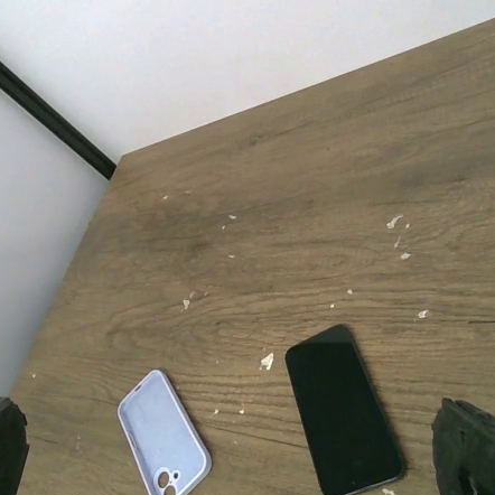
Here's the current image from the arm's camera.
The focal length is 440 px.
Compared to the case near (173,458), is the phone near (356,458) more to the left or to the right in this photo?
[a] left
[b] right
b
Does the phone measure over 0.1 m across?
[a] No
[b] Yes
a
